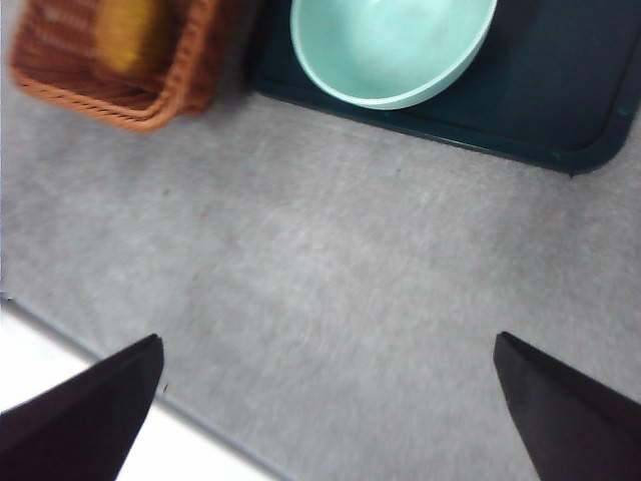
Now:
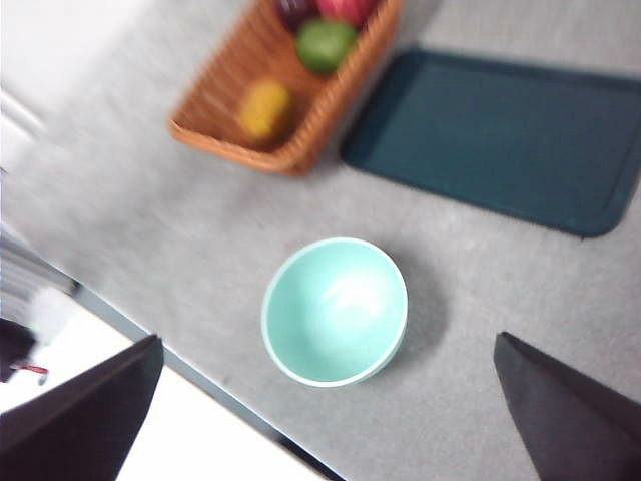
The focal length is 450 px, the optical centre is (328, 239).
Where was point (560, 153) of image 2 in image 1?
[540, 44]
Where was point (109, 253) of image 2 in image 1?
[4, 240]
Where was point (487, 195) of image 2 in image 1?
[442, 122]
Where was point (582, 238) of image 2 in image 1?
[571, 176]
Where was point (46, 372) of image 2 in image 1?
out of view
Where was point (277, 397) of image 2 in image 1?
[222, 405]
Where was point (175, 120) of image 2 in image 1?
[14, 67]
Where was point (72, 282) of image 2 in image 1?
out of view
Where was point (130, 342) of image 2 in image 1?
[54, 347]
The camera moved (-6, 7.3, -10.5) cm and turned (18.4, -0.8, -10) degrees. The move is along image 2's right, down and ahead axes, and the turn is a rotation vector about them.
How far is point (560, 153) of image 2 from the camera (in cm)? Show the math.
Match in image 1: (540, 44)
Lens distortion: small
With the camera's turn undone = (540, 44) rotated by (-18.4, 0.8, 10) degrees = (550, 235)
Shift in y = 235 - 153 = 82 px
Pixels from centre = 235 - 239 = -4 px
Depth = (focal length * move down - pixels from centre * move ahead) / shift = (450 * 7.3 - (-4) * (-10.5)) / 82 = (3285 - 42) / 82 = 3243 / 82 = 39.5 cm
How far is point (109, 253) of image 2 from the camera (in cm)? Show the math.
Match in image 1: (4, 240)
Lens distortion: small
With the camera's turn undone = (4, 240) rotated by (-18.4, 0.8, 10) degrees = (-5, 329)
Shift in x = -5 - 109 = -114 px
Pixels from centre = -5 - 328 = -333 px
Depth = (focal length * move right - pixels from centre * move ahead) / shift = (450 * (-6) - (-333) * (-10.5)) / (-114) = (-2700 - 3496.5) / (-114) = -6196.5 / (-114) = 54.4 cm
